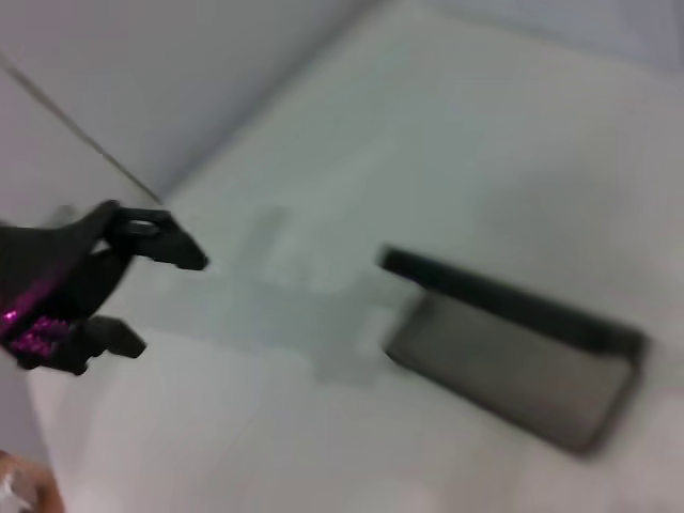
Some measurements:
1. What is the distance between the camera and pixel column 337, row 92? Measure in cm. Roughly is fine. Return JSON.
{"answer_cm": 71}
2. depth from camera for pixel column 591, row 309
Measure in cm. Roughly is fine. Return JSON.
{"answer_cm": 41}
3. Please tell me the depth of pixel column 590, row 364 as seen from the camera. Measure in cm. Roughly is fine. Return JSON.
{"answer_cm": 38}
